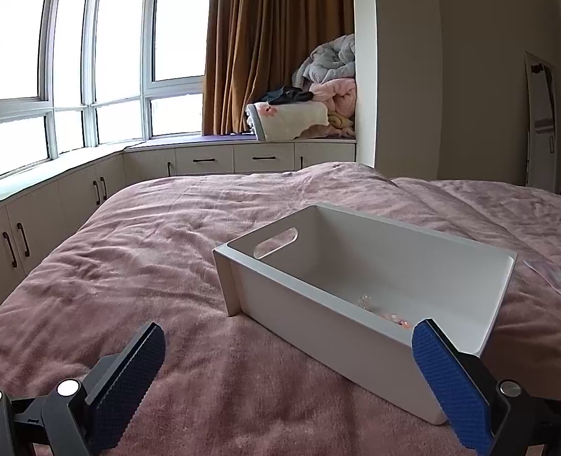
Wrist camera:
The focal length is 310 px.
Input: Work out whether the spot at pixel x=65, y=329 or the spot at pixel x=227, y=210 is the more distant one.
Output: spot at pixel x=227, y=210
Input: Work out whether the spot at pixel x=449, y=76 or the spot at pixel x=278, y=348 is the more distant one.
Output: spot at pixel x=449, y=76
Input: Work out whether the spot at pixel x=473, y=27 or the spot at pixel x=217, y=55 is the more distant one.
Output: spot at pixel x=217, y=55
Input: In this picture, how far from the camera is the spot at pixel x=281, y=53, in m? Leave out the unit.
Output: 2.00
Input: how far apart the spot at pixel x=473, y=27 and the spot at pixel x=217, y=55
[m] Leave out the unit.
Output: 1.74
